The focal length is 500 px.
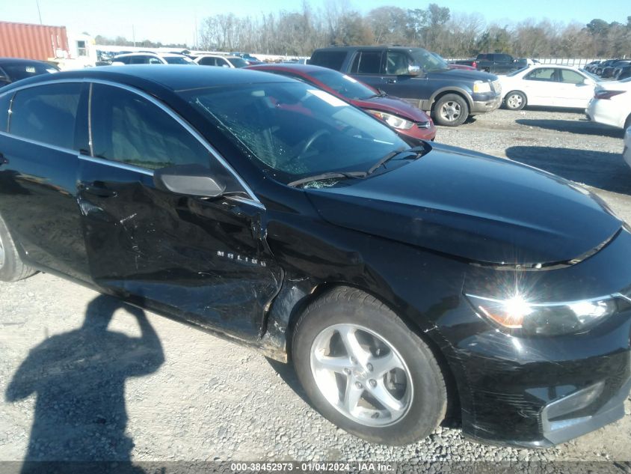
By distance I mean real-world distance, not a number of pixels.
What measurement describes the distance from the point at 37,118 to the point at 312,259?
2360mm

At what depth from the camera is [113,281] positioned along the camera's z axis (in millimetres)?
3089

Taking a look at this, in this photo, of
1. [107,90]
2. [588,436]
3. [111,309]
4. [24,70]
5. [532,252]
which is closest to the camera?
[532,252]

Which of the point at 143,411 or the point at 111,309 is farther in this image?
the point at 111,309

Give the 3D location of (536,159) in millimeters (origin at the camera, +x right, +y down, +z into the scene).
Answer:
(3724, -1311, 8364)

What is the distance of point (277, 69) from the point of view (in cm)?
880

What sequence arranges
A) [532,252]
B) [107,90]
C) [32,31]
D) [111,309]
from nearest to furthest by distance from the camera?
1. [532,252]
2. [107,90]
3. [111,309]
4. [32,31]

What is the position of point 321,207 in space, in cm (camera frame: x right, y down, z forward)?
(3, -14, 232)

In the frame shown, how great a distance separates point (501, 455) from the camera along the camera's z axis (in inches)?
92.9

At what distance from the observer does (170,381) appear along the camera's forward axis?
2899 mm

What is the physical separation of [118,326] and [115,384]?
656 millimetres

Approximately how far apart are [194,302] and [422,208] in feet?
4.47

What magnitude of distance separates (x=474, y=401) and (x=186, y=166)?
1.71 meters

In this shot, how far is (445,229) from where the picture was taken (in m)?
2.14

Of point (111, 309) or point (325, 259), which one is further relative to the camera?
point (111, 309)

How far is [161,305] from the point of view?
292cm

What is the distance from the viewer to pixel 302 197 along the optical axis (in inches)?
93.7

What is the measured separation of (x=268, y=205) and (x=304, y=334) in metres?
0.65

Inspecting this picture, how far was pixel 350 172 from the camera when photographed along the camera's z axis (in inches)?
108

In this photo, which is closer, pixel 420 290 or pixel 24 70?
pixel 420 290

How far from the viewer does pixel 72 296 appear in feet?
12.7

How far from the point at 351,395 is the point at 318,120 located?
1.72 metres

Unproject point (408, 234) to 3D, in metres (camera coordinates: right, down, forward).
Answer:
(0.40, -0.01, 2.14)
